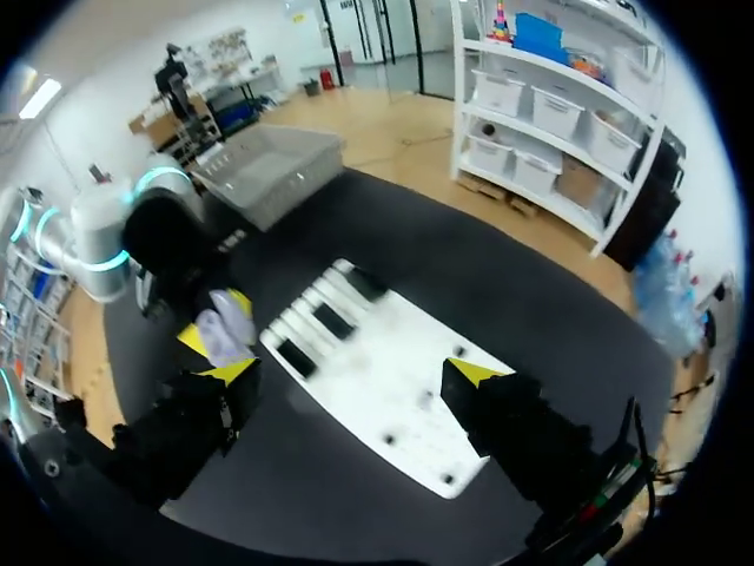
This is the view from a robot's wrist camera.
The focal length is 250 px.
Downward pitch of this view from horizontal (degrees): 59
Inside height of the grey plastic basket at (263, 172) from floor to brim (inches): 3
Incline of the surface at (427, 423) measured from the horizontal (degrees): 0
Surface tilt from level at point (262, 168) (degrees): 1
